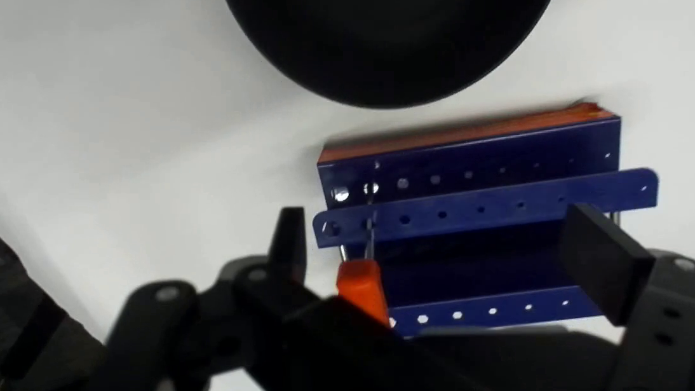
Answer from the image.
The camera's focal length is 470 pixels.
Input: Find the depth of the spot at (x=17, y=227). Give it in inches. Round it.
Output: 16 inches
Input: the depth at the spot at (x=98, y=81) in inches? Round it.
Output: 14 inches
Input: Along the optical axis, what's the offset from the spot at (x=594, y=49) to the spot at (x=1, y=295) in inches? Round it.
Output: 47 inches
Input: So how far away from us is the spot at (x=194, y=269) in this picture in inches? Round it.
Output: 15 inches
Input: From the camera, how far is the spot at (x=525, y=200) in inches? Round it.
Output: 10 inches
